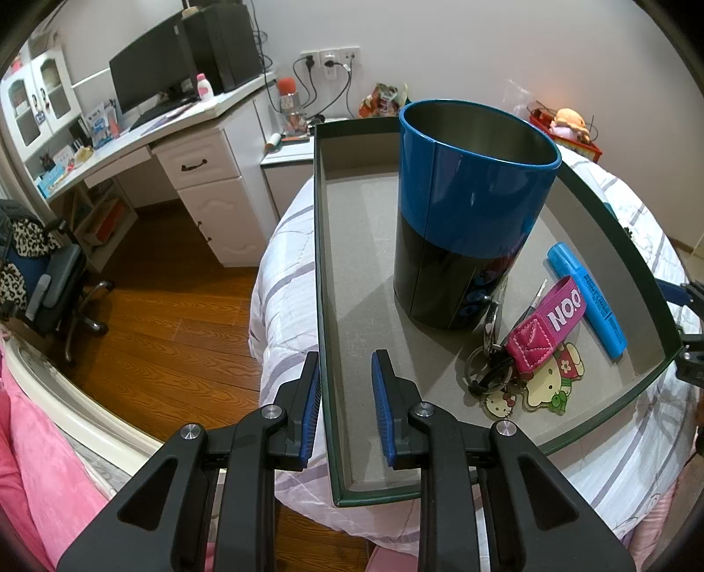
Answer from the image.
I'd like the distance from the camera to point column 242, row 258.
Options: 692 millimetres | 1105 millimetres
1105 millimetres

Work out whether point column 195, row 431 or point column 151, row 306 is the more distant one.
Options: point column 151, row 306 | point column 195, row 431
point column 151, row 306

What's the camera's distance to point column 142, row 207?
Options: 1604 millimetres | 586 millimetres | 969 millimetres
1604 millimetres

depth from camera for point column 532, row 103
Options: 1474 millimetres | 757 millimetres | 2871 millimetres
757 millimetres

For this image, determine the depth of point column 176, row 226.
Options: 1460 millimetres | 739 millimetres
1460 millimetres

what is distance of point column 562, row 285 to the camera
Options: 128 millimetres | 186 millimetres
128 millimetres

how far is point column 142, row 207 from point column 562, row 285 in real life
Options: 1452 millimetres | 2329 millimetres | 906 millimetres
2329 millimetres

